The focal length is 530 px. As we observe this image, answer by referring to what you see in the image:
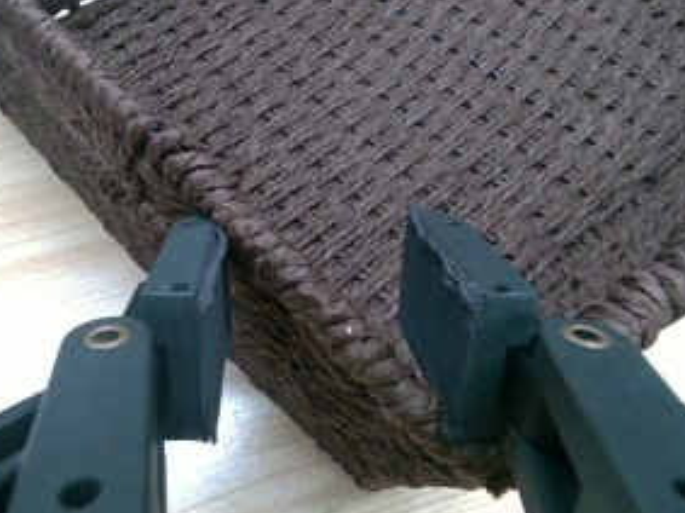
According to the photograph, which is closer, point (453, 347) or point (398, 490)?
point (453, 347)

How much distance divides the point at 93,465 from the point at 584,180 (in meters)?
0.23

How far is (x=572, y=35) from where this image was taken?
28.0 cm

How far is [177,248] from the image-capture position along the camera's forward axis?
0.09 m

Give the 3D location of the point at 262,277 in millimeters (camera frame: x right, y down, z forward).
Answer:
(-16, 4, 101)

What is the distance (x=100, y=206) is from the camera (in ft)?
0.65

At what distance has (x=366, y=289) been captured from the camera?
0.21 m

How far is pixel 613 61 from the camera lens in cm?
27.4

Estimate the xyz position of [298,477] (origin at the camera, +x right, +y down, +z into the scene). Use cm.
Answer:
(-1.6, 7.9, 18.5)

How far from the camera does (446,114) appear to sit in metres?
0.25

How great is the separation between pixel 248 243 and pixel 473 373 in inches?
1.84

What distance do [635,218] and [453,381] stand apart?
174 mm

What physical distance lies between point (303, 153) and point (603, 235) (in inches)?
5.02

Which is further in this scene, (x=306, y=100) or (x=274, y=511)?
(x=306, y=100)

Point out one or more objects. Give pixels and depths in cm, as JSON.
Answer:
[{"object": "dark brown woven wicker basket", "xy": [497, 117], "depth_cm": 25.0}]

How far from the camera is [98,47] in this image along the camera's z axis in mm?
248

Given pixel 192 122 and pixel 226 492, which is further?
pixel 192 122

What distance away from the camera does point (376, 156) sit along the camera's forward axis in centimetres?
23.5
